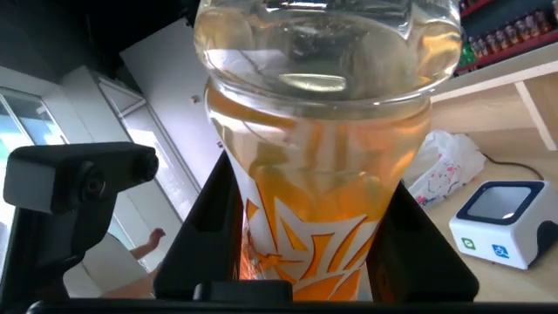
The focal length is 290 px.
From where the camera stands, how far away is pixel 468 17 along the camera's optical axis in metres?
2.176

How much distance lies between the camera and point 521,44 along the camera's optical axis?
187.2cm

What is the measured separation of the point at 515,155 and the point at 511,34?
6.352 ft

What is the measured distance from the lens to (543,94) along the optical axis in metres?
0.490

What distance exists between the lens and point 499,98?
65.5cm

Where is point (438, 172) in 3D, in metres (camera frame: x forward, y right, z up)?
(0.553, 0.309, -0.027)

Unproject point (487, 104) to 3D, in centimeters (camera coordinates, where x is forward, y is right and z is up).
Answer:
(69.2, 50.6, 13.1)

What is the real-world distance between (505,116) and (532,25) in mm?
1727

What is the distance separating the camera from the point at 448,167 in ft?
1.837

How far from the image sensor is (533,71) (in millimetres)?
490

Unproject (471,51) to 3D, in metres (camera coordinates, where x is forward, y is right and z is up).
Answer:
(2.152, 1.451, 0.806)

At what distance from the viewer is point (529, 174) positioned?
465 mm

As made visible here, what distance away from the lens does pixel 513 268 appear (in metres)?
0.318

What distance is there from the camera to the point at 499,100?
0.657m
